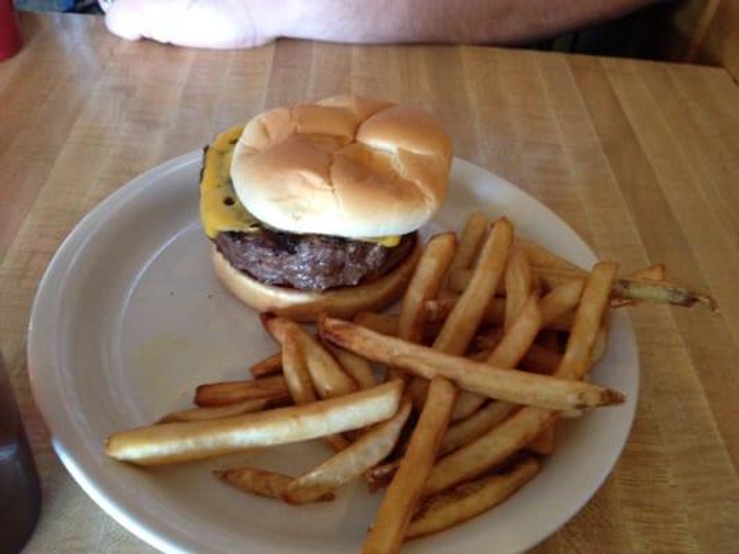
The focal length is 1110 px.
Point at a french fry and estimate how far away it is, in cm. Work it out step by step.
Location: (255, 428)
Endpoints: (106, 453), (400, 400)
Size in the image = sqrt((400 - 106)^2 + (453 - 400)^2) = 299 px
Physical size: about 11.9 cm
Depth = focal length * physical size / size in the image = 1110 * 11.9 / 299 = 44.2 cm
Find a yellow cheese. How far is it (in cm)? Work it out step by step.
Location: (226, 198)
Endpoints: (201, 177), (395, 245)
Size in the image = sqrt((395 - 201)^2 + (245 - 177)^2) = 206 px
Physical size: about 10.0 cm
Depth = focal length * physical size / size in the image = 1110 * 10.0 / 206 = 53.9 cm
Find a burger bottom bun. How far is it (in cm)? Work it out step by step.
Location: (318, 299)
Endpoints: (232, 291), (404, 288)
Size in the image = sqrt((404 - 232)^2 + (291 - 288)^2) = 172 px
Physical size: about 8.4 cm
Depth = focal length * physical size / size in the image = 1110 * 8.4 / 172 = 54.2 cm
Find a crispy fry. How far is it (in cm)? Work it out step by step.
Location: (466, 370)
Endpoints: (322, 331), (619, 400)
Size in the image = sqrt((619 - 322)^2 + (400 - 331)^2) = 305 px
Physical size: about 12.5 cm
Depth = focal length * physical size / size in the image = 1110 * 12.5 / 305 = 45.5 cm
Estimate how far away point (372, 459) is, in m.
0.44
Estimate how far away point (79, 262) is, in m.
0.54
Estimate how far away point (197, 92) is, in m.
0.71
